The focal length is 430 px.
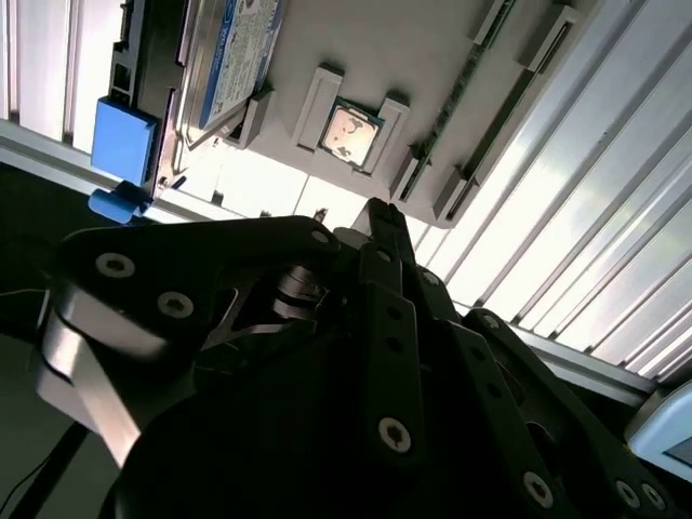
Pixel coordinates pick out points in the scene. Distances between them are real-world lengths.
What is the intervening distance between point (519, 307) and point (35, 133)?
0.42 meters

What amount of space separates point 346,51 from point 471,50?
0.08 meters

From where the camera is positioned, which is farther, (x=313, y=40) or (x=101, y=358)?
(x=313, y=40)

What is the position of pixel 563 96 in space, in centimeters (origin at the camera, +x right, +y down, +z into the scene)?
(14.6, -10.7, 28.3)

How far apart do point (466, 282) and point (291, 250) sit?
289 millimetres

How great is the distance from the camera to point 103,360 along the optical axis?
0.07m

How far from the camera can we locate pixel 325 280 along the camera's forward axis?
116 mm

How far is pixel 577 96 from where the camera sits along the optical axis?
0.28 meters

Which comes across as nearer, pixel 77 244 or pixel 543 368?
pixel 77 244

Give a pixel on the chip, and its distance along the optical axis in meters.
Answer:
(351, 132), 0.289 meters

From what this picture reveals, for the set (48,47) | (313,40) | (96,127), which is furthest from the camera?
(48,47)

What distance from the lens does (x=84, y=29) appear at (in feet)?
0.93

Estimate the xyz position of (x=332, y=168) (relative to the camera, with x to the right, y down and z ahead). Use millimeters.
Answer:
(-9, -65, 311)

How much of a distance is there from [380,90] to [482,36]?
0.228ft

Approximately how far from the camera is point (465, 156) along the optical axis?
0.985 ft

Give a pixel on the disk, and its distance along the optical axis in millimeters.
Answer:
[233,55], 191 millimeters

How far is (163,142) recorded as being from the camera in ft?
0.51

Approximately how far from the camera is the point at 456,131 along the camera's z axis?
0.956 feet

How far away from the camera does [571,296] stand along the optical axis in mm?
366
